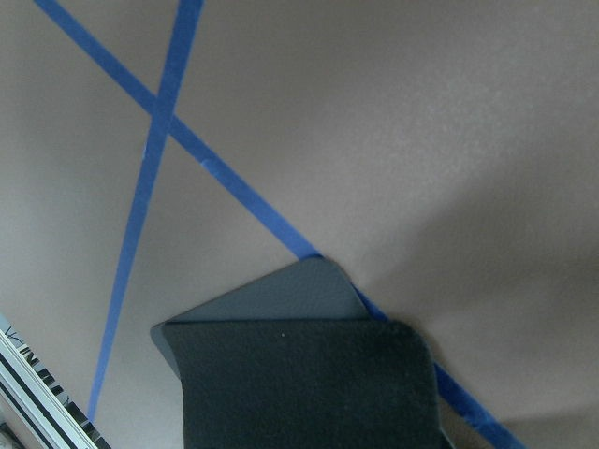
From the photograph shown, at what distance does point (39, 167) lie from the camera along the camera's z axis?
263 mm

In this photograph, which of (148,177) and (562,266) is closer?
(562,266)

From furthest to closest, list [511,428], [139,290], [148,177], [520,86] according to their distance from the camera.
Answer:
[139,290]
[148,177]
[511,428]
[520,86]

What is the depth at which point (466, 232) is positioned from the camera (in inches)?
4.76

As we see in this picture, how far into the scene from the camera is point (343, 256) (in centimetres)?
15.1

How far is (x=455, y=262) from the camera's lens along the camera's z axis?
127 millimetres

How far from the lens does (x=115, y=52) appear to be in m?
0.177

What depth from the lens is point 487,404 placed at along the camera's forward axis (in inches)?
5.55

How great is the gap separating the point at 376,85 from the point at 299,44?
27 mm

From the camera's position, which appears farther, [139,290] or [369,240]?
[139,290]

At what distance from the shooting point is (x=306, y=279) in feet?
0.541

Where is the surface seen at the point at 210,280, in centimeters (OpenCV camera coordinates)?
(-4.3, 2.7, 20.6)

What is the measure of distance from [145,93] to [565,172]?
0.152 m

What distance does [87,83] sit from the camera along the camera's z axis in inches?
7.78

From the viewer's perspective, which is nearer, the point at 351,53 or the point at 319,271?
the point at 351,53

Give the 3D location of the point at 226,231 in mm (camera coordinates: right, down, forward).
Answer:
(-31, 4, 183)

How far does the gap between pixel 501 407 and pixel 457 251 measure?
56 mm

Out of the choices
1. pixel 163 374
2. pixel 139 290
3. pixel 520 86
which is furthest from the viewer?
pixel 163 374

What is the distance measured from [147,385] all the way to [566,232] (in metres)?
0.292

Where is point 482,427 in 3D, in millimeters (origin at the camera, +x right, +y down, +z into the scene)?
(62, 69, 146)

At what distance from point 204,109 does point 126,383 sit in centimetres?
25.7

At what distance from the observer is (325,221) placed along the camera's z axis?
149 millimetres
